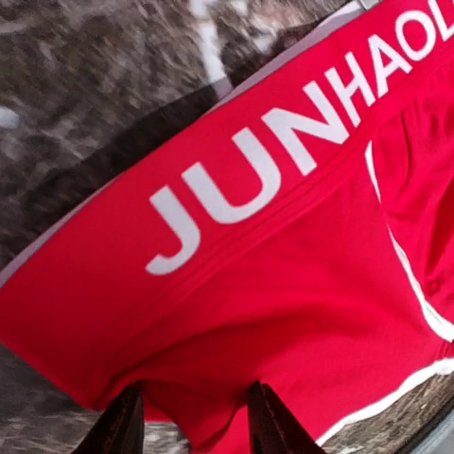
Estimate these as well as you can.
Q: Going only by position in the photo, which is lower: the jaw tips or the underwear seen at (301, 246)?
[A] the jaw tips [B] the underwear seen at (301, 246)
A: [A] the jaw tips
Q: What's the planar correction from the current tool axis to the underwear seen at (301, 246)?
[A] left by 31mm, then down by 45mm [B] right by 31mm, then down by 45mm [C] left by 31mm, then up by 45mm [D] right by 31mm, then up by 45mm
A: [D] right by 31mm, then up by 45mm
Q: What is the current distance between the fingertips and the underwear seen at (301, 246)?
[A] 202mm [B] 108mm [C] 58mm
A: [C] 58mm
